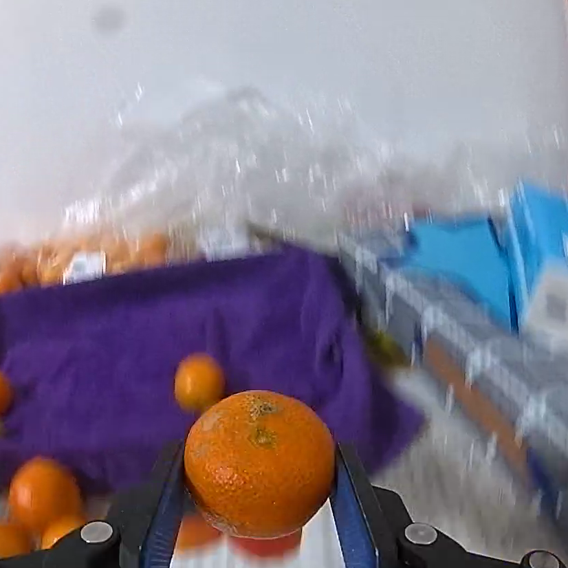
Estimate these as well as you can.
Question: Suppose the picture is rotated 270 degrees clockwise. Is the purple towel located at (127, 331) then in the top or bottom half?
Answer: Bottom

Question: Suppose two grippers wait at opposite side edges of the image. Which one, left or right, has the shorter reach to the purple towel located at (127, 331)?
Answer: Left

